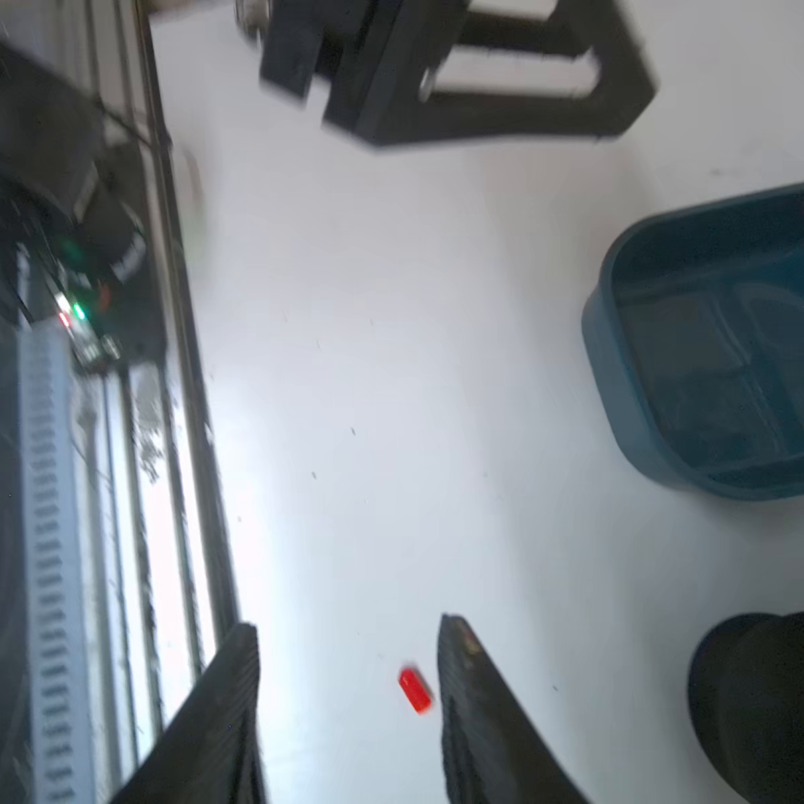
How far ahead, along the approach direction, is the blue tray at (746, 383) from the gripper fingers? In cm, please. 22.0
Does the blue tray appear on the left or right relative to the tool tip? right
